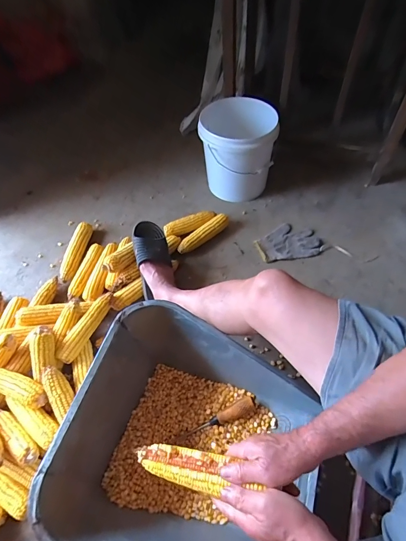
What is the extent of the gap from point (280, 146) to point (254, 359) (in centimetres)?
99.3

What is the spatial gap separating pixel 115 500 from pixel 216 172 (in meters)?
1.01

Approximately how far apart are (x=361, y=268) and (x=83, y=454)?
928mm

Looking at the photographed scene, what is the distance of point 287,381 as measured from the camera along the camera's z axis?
66.6 centimetres

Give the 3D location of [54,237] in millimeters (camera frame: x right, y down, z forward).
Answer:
(-558, -123, 1237)

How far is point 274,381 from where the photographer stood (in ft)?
2.23

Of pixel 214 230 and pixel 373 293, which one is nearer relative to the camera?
pixel 373 293

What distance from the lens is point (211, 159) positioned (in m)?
1.17

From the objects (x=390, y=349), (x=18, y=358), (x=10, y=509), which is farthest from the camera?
(x=18, y=358)

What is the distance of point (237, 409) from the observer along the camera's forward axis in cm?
70.1

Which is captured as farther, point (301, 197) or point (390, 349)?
point (301, 197)

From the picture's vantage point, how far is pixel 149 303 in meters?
0.71

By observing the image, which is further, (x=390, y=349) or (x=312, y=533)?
(x=390, y=349)

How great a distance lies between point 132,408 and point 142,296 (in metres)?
0.32

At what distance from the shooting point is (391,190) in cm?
122.1

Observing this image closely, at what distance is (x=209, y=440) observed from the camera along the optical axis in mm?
701

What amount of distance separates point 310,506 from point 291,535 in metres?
0.31

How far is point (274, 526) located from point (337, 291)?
2.458ft

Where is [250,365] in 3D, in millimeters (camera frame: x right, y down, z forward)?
(106, 207, 688)

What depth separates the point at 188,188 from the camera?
135.5cm

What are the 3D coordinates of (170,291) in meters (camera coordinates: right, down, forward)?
(-0.087, 0.059, 0.881)

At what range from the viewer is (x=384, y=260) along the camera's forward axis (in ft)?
3.35

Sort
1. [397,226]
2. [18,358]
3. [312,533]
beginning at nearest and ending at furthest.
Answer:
[312,533]
[18,358]
[397,226]
